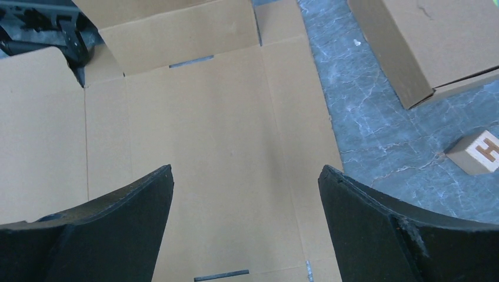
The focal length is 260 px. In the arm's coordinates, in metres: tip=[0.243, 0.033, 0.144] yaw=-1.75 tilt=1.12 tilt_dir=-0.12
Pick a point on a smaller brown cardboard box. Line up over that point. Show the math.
Smaller brown cardboard box: pixel (432, 37)
Going straight down, the gripper lands at: (262, 184)
Gap right in the picture ≈ 0.169 m
Gap up in the picture ≈ 0.136 m
Picture right, in the arm's axes = (cos(yaw), sin(yaw)) = (cos(-1.75), sin(-1.75)) = (-0.178, -0.984)
Picture up, in the arm's axes = (-sin(yaw), cos(yaw)) = (0.984, -0.178)
Move = gap right * picture right + gap up * picture up = 0.169 * (-0.178, -0.984) + 0.136 * (0.984, -0.178) = (0.104, -0.191) m
Goal = tip + move = (0.243, 0.033) + (0.104, -0.191) = (0.347, -0.158) m
Length of the move = sqrt(0.104^2 + (-0.191)^2) = 0.217 m
Lined up before moving (within 0.02 m)? 0.217 >= 0.02, so no
